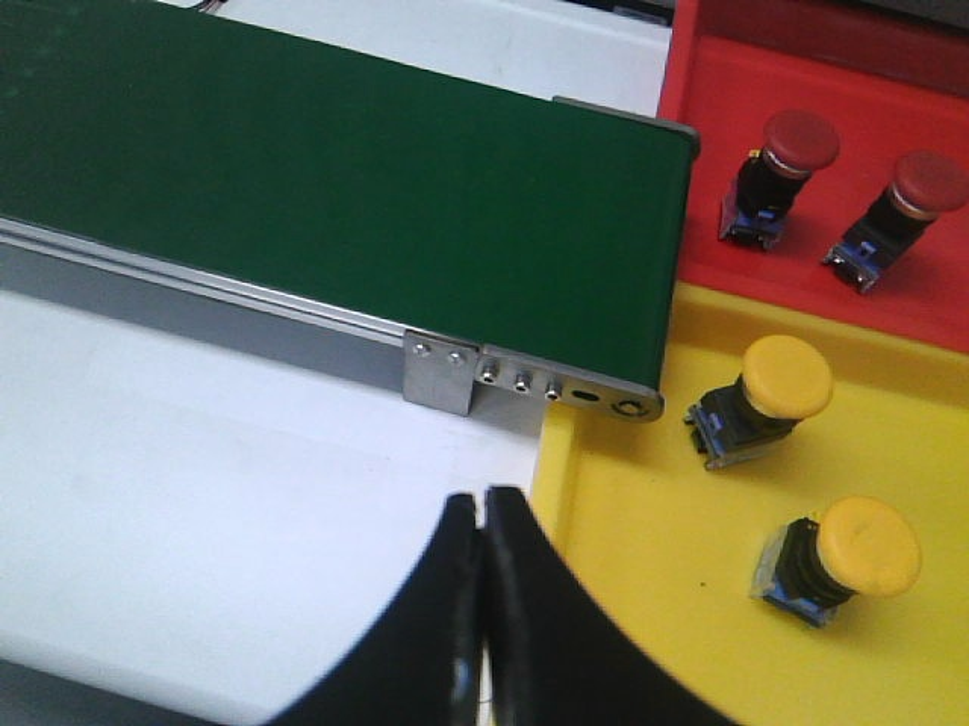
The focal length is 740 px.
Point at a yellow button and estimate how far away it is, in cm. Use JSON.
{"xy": [869, 551], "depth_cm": 27.6}
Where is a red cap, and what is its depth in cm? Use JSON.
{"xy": [798, 136], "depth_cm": 37.1}
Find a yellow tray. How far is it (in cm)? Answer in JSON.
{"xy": [663, 536], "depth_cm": 34.6}
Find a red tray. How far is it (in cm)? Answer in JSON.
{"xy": [886, 76], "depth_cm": 51.3}
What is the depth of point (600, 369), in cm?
30.9
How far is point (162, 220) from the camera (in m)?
0.326
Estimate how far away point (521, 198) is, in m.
0.349
